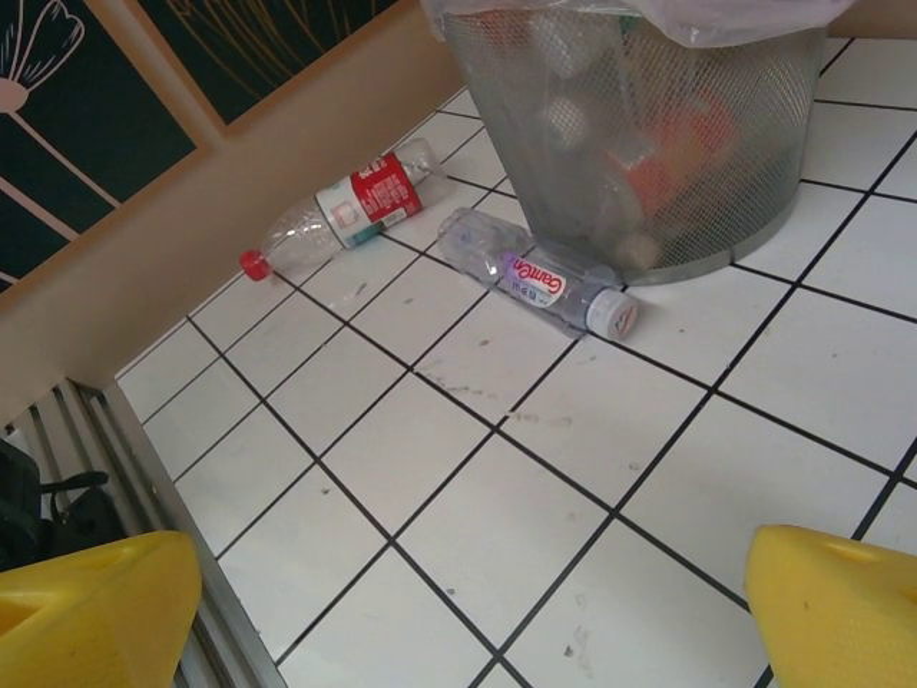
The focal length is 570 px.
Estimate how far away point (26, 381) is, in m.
0.62
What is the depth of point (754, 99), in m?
0.32
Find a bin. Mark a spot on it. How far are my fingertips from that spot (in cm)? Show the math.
Where the fingertips would meet: pixel (470, 559), depth: about 9.3 cm
Bin: pixel (651, 151), depth: about 33.1 cm
Ahead = object depth - fingertip depth = 33.1 - 9.3 = 23.8 cm
Right of the fingertips: about 11.1 cm
Down from the fingertips: about -15.1 cm
Straight-line distance = sqrt(ahead^2 + right^2 + down^2) = sqrt(23.8^2 + 11.1^2 + (-15.1)^2) = 30.3 cm
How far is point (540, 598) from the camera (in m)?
0.31
